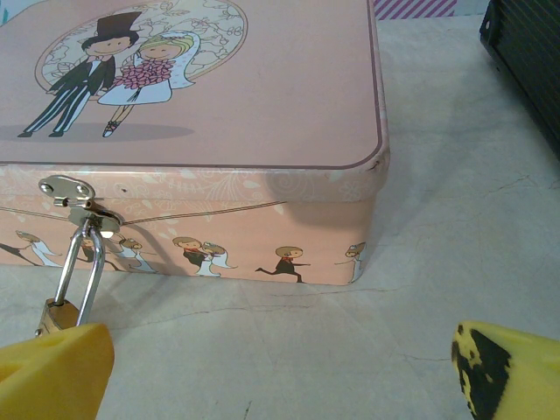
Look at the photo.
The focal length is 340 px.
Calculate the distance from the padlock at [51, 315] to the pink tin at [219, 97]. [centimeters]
12.6
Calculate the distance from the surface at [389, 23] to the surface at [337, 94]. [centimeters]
28.1
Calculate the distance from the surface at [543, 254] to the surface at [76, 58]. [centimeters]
27.1
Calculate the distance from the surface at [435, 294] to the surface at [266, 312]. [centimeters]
8.5
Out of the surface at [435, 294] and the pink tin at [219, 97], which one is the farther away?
surface at [435, 294]
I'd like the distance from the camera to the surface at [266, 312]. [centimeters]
17.4
